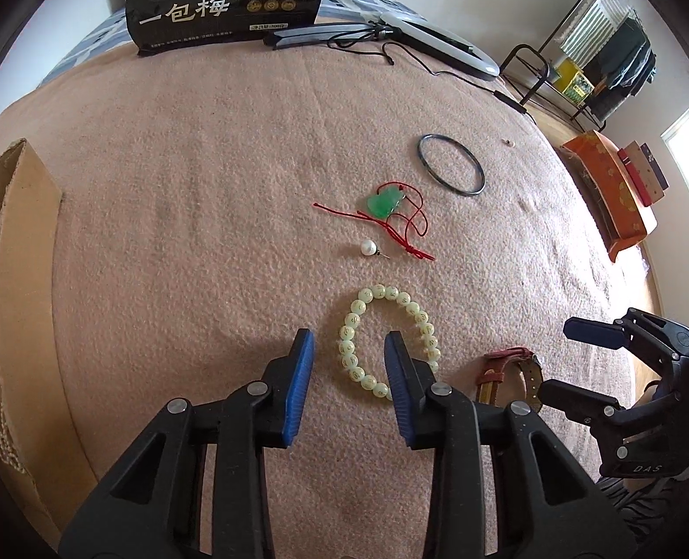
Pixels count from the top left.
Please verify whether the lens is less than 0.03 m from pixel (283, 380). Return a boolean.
false

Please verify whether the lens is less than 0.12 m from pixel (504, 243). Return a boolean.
false

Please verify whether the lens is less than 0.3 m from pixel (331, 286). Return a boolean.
true

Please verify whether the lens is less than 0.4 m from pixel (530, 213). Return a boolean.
true

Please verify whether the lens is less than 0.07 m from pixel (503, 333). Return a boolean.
false

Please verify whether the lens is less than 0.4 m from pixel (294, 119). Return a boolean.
true

